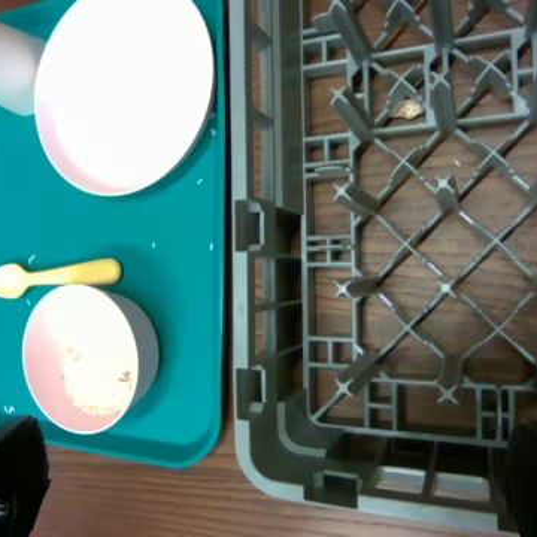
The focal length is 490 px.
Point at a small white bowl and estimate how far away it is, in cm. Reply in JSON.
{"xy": [85, 319], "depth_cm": 41.1}
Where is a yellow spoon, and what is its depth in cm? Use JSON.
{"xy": [8, 281], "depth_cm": 45.7}
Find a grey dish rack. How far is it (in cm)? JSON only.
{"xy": [387, 478], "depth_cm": 26.6}
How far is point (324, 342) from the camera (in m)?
0.349
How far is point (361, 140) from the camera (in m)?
0.332
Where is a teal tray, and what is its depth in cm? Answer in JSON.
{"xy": [35, 223], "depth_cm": 46.6}
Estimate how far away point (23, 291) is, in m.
0.460
